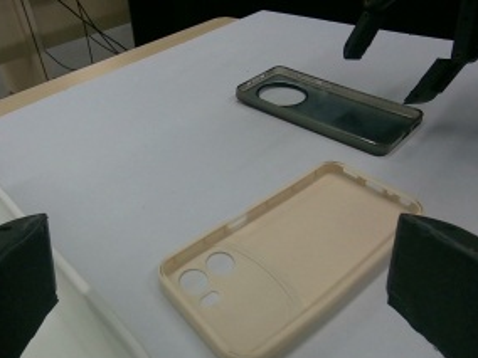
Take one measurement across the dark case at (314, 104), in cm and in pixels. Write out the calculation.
Real span ≈ 17.0 cm
Opposite edges: (246, 82), (405, 135)
Span in the image = √((405 - 246)² + (135 - 82)²) = 168 px
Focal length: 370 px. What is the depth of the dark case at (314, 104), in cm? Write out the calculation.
Depth = focal length × real span / span in the image = 370 × 17.0 / 168 = 37.4 cm
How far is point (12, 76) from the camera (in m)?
1.904
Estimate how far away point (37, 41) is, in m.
1.571
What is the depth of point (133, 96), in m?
0.413
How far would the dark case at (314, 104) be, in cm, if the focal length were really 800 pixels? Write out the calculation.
Depth = focal length × real span / span in the image = 800 × 17.0 / 168 = 81.0 cm
